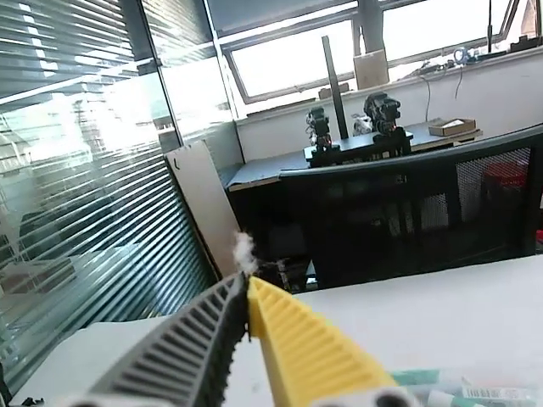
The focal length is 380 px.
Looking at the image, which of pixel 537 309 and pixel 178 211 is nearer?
pixel 537 309

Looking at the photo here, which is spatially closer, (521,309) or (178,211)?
(521,309)

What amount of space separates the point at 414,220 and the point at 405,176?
10.1 cm

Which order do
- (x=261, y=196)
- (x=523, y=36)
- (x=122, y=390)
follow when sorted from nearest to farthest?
(x=122, y=390) → (x=261, y=196) → (x=523, y=36)

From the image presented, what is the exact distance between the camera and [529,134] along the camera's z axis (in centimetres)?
60.5

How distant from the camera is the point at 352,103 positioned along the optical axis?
213.7cm

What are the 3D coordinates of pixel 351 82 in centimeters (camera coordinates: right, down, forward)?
(45.5, -67.9, 216.3)

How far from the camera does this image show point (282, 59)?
2.077 meters

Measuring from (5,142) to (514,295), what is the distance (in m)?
0.844

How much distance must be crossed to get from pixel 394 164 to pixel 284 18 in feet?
5.391

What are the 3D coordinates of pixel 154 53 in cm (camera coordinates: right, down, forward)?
(-38.1, -49.0, 126.2)

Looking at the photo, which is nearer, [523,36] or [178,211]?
[178,211]

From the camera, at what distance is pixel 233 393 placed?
0.481m

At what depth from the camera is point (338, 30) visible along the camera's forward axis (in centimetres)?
209.0

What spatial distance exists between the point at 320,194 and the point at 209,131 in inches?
40.65

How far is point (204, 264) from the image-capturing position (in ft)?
4.240

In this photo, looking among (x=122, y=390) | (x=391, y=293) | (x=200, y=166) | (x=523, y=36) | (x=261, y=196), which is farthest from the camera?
(x=523, y=36)

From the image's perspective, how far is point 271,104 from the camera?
2.107 metres

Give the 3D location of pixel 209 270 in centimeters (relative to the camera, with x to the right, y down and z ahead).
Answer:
(-20.9, 23.0, 129.2)

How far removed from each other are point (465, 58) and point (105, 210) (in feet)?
6.638

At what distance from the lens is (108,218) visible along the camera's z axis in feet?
3.019

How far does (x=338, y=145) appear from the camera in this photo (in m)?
1.347

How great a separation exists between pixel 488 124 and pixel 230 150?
1472 mm
